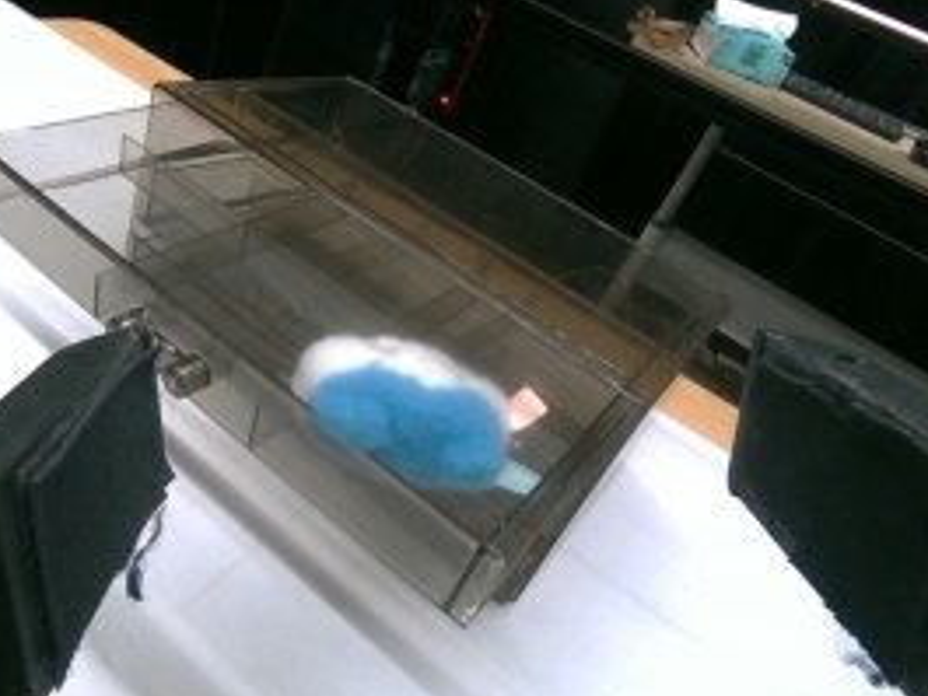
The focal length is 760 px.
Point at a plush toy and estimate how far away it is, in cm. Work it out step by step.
Position in the image: (400, 403)
Edges: (304, 351), (507, 461)
Size in the image = √((507 − 304)² + (461 − 351)²) = 231 px
Physical size ≈ 6.3 cm
Depth = focal length × physical size ÷ size in the image = 760 × 6.3 ÷ 231 = 20.7 cm
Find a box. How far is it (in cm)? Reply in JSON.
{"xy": [267, 208], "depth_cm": 29.3}
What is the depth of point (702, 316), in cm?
31.2
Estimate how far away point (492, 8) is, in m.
1.128
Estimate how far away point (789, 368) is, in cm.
8.8
